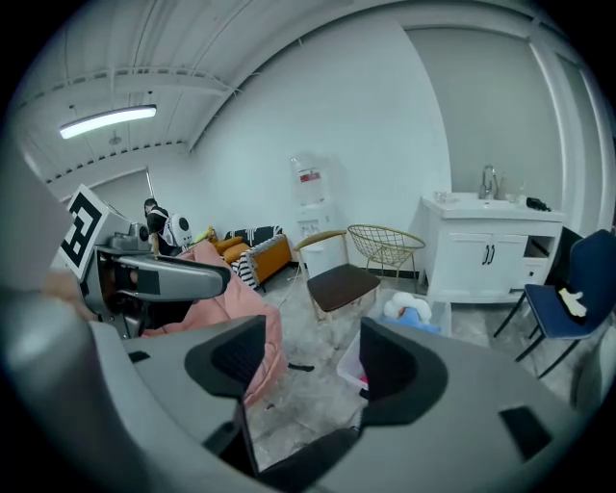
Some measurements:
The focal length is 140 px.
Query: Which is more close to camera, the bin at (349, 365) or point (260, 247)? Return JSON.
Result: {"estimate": "bin at (349, 365)"}
